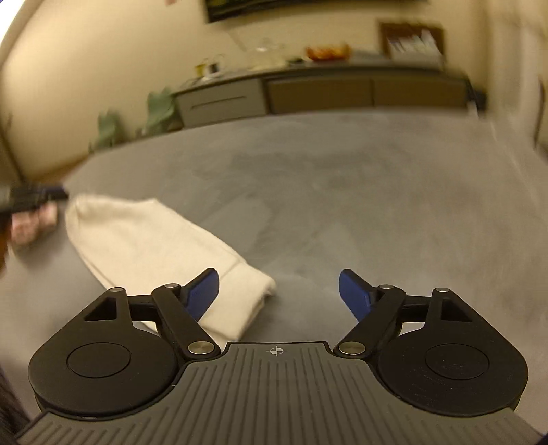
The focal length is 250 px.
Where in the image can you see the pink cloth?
[31, 222]

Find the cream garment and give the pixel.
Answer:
[148, 240]

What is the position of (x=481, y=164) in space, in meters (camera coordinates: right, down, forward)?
(0.291, -0.080, 0.276)

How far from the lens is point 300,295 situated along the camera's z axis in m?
0.191

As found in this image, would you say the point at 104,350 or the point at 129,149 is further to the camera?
the point at 129,149

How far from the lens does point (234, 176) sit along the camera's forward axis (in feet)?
1.146

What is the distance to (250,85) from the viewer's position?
127.6 centimetres

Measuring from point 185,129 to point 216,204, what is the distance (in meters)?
1.479

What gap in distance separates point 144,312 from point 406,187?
27.9cm

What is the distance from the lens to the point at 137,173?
0.450 meters

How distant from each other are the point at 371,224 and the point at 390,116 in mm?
308

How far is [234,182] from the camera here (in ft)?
1.111

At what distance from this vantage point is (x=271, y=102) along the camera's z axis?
1.304 meters

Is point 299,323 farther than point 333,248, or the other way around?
point 333,248

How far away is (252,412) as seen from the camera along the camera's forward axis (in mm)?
40

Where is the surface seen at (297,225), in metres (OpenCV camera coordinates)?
(0.017, 0.006, 0.252)

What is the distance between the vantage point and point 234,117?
1.436 m

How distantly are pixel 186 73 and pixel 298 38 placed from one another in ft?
2.827

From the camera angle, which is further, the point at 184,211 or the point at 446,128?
the point at 446,128
